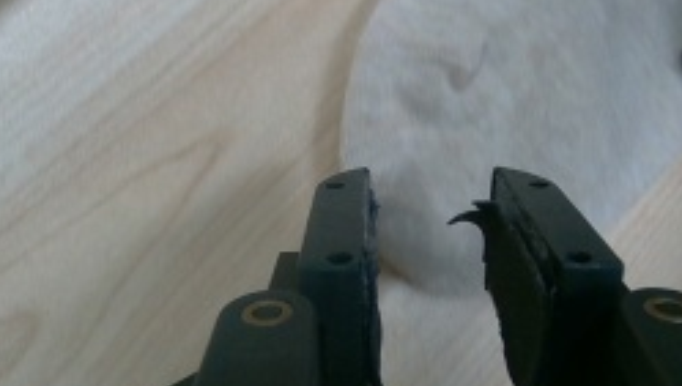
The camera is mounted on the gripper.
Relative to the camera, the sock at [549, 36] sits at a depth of 136mm.
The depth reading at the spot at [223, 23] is 125mm.
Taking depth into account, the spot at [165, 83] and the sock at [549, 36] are 85mm apart.
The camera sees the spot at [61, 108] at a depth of 119mm.
